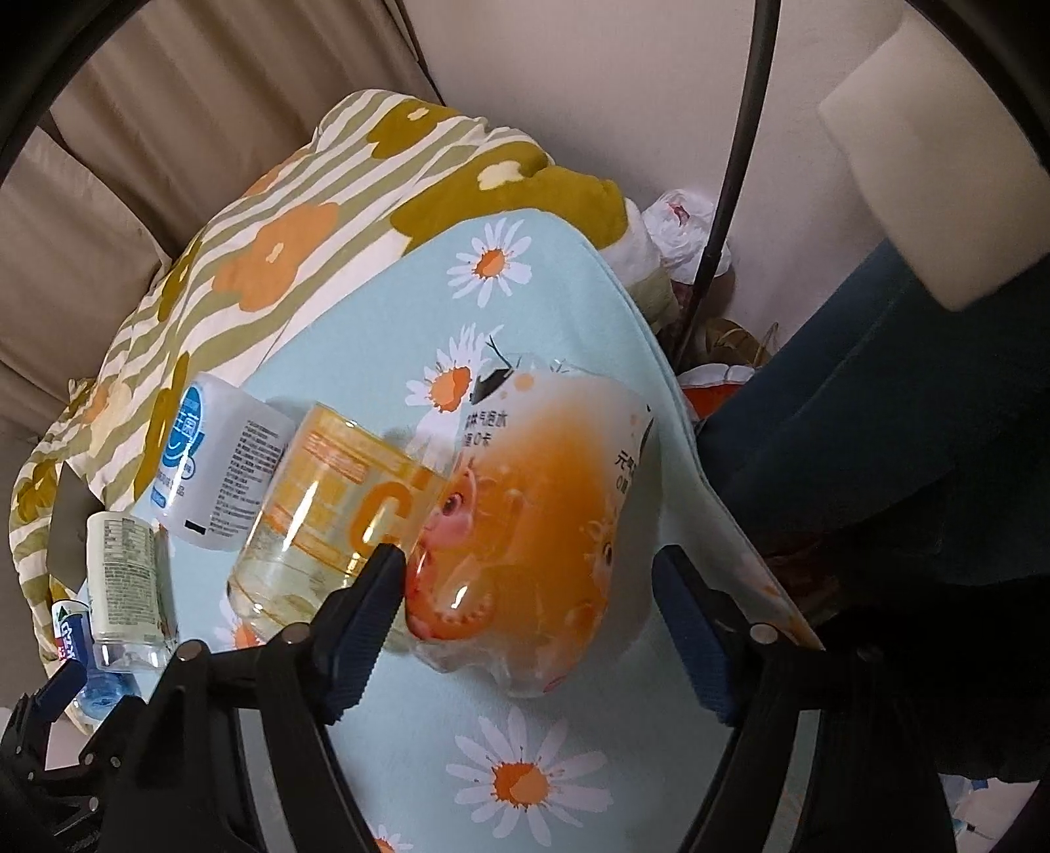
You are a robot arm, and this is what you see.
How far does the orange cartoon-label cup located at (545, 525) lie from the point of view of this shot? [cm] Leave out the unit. 9.2
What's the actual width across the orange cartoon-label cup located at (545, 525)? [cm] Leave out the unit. 4.6
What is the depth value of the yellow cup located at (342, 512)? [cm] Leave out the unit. 10.9
